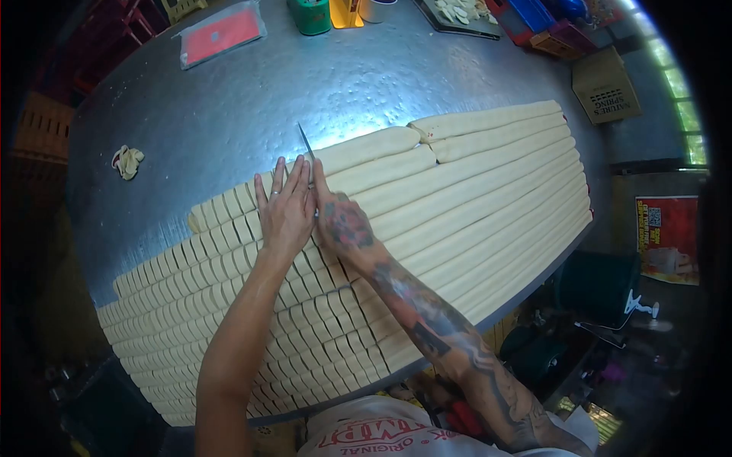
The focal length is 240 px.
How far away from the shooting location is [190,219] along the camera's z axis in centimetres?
38.6

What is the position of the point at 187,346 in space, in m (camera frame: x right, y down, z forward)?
(-0.387, 0.261, 0.387)

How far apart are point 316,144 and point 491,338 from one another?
68.26 inches

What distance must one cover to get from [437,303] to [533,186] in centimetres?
51.6

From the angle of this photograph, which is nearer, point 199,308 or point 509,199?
point 199,308

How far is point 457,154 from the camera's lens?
48.1 centimetres

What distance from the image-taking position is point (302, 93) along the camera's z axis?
1.428ft

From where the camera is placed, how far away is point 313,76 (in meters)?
0.43

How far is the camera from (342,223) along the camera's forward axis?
0.35 meters

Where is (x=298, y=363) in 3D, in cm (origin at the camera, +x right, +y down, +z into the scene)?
(-12.7, 28.7, 44.4)

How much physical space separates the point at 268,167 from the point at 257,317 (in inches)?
11.33

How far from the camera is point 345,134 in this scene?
45.8 cm

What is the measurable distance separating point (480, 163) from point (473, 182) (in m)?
0.05

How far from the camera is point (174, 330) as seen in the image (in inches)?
14.91

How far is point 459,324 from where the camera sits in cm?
28.9

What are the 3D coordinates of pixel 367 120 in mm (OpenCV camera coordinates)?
(24, -242, 466)

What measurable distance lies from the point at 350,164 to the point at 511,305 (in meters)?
0.59

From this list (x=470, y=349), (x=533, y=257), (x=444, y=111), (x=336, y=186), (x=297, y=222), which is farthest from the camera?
(x=533, y=257)

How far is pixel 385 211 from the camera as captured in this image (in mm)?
466

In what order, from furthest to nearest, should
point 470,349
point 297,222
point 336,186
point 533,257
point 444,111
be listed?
point 533,257 → point 444,111 → point 336,186 → point 297,222 → point 470,349

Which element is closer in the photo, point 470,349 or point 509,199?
point 470,349

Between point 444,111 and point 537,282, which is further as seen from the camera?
point 537,282

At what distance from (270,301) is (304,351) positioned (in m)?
0.19
